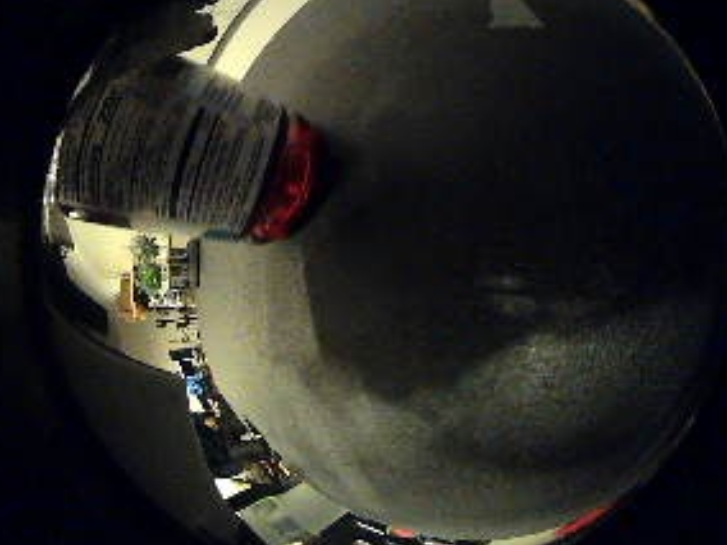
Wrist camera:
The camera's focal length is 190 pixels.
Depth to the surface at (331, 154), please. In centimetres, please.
About 7.7 centimetres from the camera.
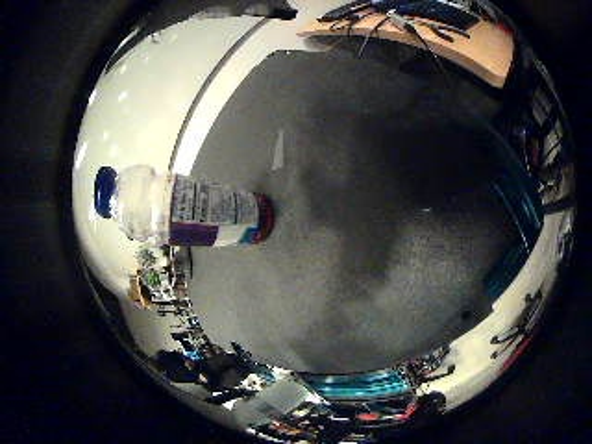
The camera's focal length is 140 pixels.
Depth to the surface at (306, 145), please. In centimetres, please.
About 16.8 centimetres from the camera.
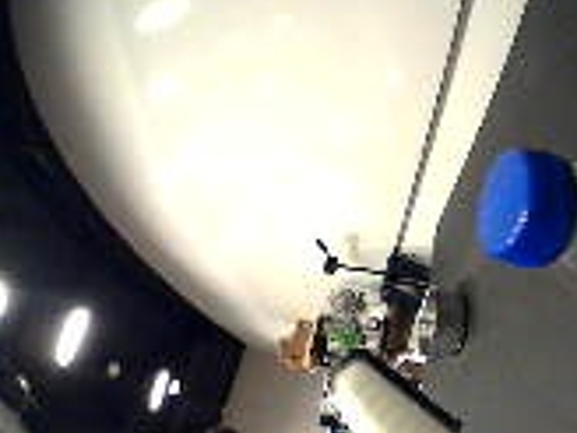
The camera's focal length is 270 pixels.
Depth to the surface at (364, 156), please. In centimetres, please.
About 96.0 centimetres from the camera.
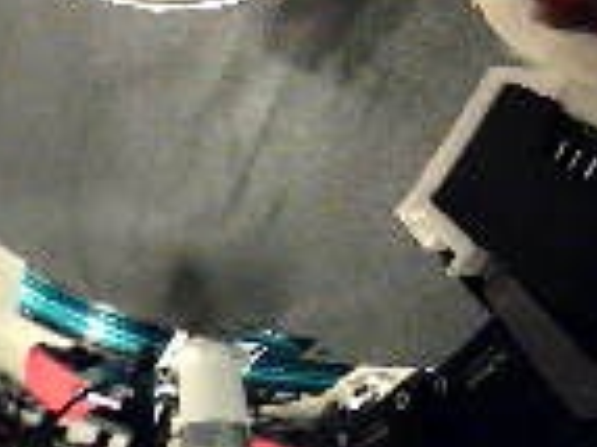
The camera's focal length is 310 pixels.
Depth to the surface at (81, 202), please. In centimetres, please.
About 24.7 centimetres from the camera.
